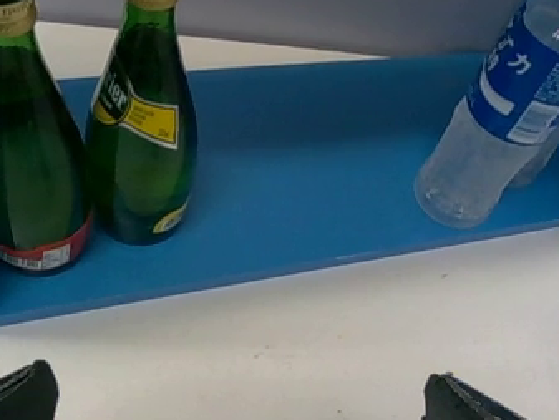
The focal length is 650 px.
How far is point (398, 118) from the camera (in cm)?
56.4
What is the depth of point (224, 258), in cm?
45.4
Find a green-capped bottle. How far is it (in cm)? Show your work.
Pixel: (141, 136)
Endpoints: (95, 95), (189, 95)
Size in pixels = 189 - 95 = 94 px
Actual size ≈ 5.2 cm
Depth = focal length × actual size / size in pixels = 650 × 5.2 / 94 = 36.0 cm
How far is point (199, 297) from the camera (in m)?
0.445
